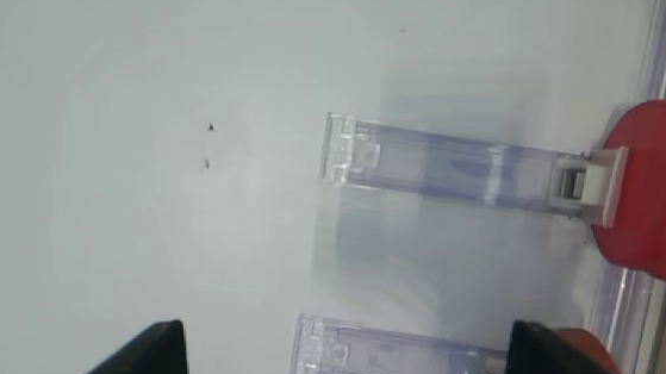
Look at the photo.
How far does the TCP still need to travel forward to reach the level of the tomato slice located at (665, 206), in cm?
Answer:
roughly 12.6 centimetres
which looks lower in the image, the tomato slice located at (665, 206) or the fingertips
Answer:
the fingertips
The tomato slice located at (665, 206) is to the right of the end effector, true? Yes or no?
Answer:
yes
